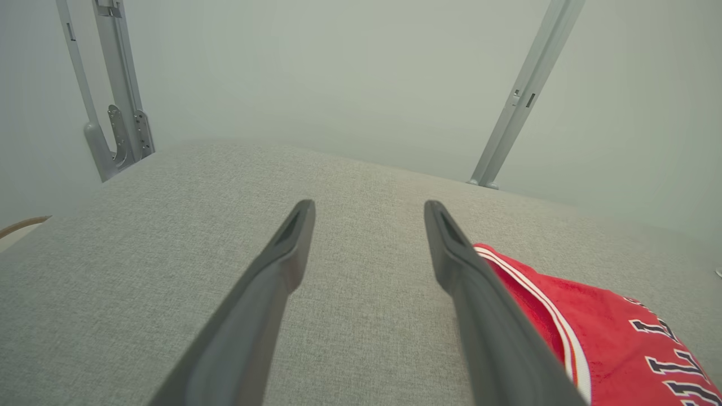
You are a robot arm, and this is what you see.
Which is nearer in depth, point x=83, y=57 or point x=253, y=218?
Point x=253, y=218.
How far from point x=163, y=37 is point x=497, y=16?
Approximately 788 mm.
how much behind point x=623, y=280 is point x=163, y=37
Approximately 333 mm.
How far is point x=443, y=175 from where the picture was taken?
Approximately 802 mm.
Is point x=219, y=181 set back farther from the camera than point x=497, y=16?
No.
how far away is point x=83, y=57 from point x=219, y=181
Approximately 593 mm.
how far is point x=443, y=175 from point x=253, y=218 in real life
Approximately 622 mm.
